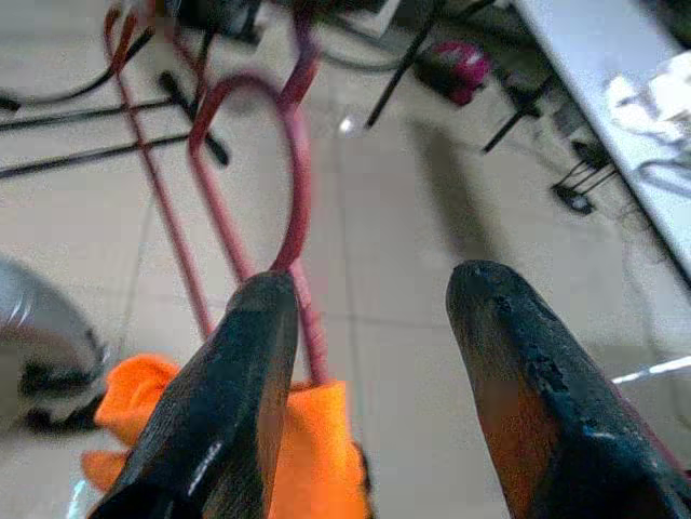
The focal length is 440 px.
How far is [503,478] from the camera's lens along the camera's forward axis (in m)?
0.07

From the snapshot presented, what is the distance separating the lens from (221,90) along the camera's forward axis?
17.1 cm

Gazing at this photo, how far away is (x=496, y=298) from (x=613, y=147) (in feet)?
2.72

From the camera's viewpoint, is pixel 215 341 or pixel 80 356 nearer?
pixel 215 341

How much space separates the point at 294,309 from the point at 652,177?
86.3cm

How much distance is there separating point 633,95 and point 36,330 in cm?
108.7

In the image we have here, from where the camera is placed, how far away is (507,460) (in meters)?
0.07

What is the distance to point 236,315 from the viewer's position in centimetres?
7.5

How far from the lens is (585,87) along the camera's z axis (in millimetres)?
847

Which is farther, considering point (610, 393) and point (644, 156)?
point (644, 156)

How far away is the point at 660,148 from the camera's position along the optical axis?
0.82 m

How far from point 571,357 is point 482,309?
0.02 m

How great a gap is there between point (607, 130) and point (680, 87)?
0.726 feet

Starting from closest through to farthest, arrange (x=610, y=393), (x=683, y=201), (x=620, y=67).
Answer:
1. (x=610, y=393)
2. (x=683, y=201)
3. (x=620, y=67)

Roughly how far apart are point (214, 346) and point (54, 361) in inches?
23.61

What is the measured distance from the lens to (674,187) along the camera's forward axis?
2.473 feet

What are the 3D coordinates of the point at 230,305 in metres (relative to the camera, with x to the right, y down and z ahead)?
(-0.021, 0.009, 0.080)

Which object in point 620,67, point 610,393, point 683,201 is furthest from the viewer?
point 620,67

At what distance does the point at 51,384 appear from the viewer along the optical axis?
1.887 feet

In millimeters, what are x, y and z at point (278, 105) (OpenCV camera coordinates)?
(-22, -49, 138)

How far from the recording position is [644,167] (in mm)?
752

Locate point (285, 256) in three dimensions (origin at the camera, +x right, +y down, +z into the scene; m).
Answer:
(-0.019, 0.000, 0.134)
